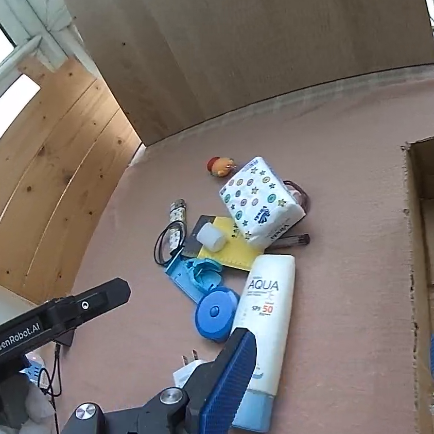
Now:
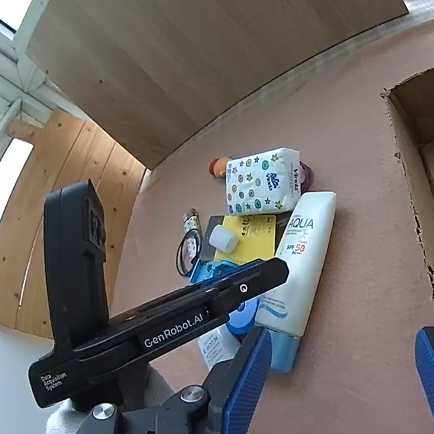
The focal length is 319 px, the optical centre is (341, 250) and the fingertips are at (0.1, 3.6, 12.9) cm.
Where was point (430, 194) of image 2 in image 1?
[422, 250]
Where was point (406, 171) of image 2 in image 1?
[411, 228]
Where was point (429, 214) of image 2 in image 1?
[420, 270]
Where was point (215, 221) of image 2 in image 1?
[205, 220]
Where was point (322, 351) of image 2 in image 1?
[288, 374]
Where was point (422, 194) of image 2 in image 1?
[418, 250]
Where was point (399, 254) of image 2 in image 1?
[379, 298]
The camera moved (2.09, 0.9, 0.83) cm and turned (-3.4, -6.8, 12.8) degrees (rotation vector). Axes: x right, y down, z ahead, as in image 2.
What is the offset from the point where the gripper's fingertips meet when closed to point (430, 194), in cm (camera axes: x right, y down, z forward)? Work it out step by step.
Same point in image 1: (422, 250)
Lens distortion: too large to triangulate
Estimated depth ≈ 20.7 cm
Right of the camera ≈ 6.0 cm
Down from the camera ≈ -3.8 cm
Offset = (right, down, depth) - fingertips = (6.0, -3.8, 20.7) - (0.1, 3.6, 12.9) = (5.9, -7.4, 7.8) cm
Between the fingers? no
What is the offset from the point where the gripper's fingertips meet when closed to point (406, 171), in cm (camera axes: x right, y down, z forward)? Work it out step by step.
Same point in image 1: (411, 228)
Lens distortion: small
Corrected for the turn = (411, 228) rotated by (3.4, 6.8, -12.8) degrees = (443, 188)
Parallax in x = 443 - 406 = 37 px
Pixels from centre = 443 - 341 = 102 px
Depth = (focal length * move right - pixels from centre * move ahead) / parallax = (319 * 2.09 - 102 * 0.83) / 37 = (666.71 - 84.66) / 37 = 582.05 / 37 = 15.7 cm
Right of the camera ≈ 3.4 cm
Down from the camera ≈ -4.1 cm
Offset = (right, down, depth) - fingertips = (3.4, -4.1, 15.7) - (0.1, 3.6, 12.9) = (3.3, -7.7, 2.8) cm
Between the fingers? no
